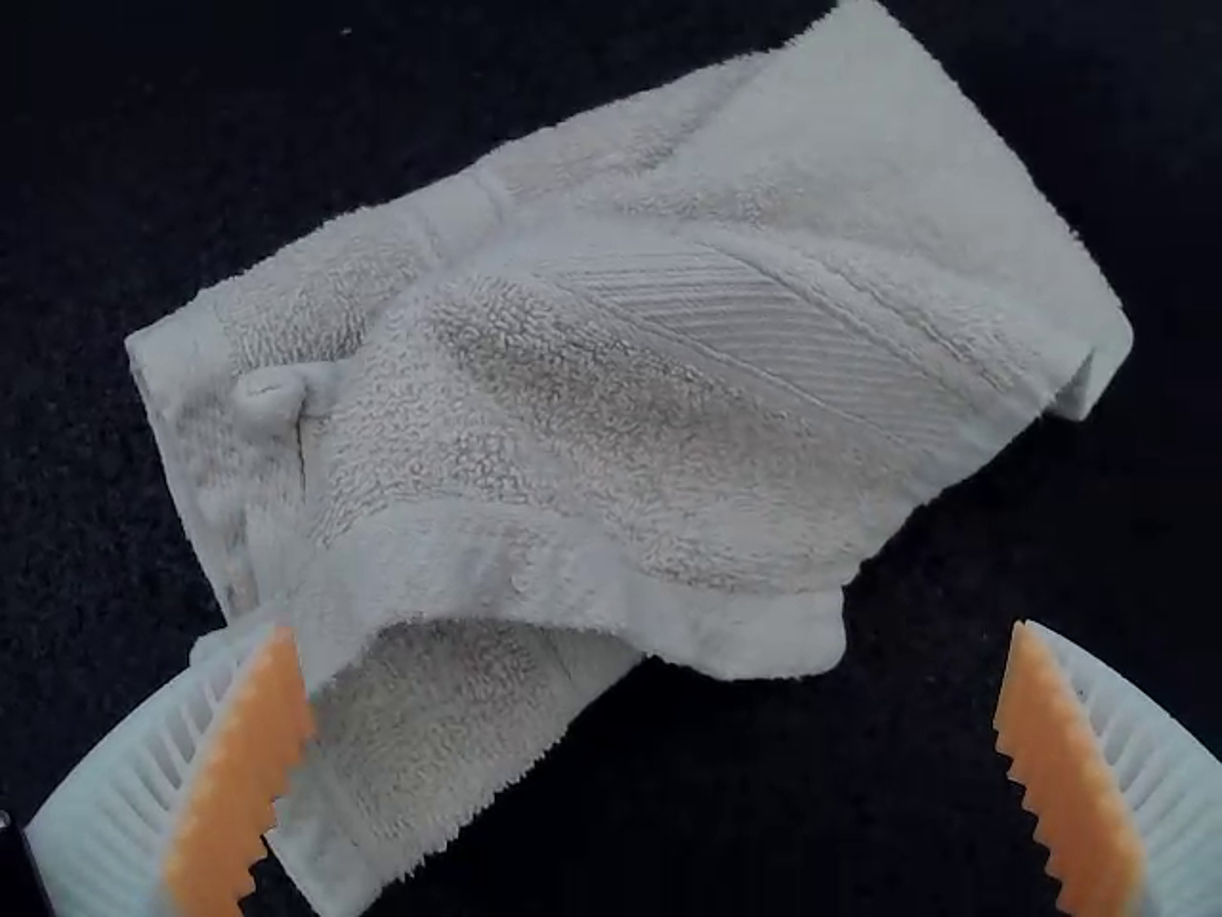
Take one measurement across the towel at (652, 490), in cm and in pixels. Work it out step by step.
True size: about 12.6 cm
Edges: (481, 161), (750, 678)
Size in the image = sqrt((750 - 481)^2 + (678 - 161)^2) = 583 px
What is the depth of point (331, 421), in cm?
15.9
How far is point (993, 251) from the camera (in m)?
0.220
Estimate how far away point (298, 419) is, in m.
0.171
